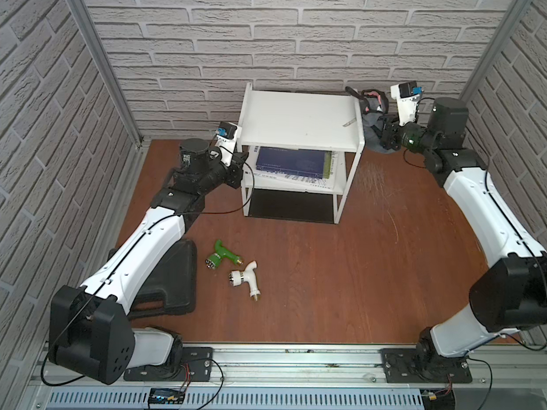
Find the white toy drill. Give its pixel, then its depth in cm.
(237, 278), 85.9 cm
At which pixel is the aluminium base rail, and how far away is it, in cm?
(281, 368), 76.1 cm
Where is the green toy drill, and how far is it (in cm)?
(221, 252), 92.3 cm
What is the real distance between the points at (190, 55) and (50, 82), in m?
0.389
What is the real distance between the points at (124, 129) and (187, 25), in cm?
47.8
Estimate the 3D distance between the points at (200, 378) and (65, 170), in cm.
62.0
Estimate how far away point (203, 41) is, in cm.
96.0
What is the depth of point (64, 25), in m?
0.833
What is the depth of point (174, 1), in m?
0.871
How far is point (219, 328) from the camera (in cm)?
81.3
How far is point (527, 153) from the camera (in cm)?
83.8
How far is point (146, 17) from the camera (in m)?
0.905
